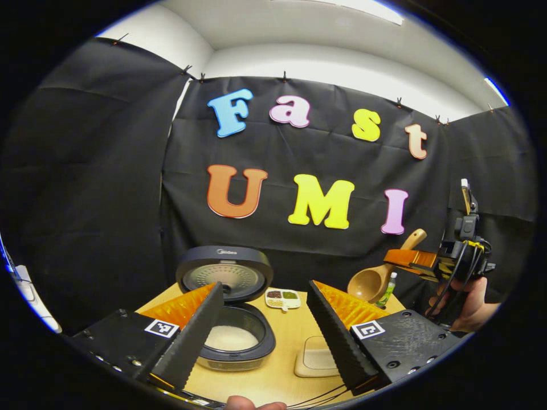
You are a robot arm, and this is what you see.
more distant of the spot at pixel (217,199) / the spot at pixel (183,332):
the spot at pixel (217,199)
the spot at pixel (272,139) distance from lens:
88.8 centimetres
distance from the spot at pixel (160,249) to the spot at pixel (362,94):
160.2 centimetres
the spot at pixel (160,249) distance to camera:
87.6 centimetres
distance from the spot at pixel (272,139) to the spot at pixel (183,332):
94.7 centimetres
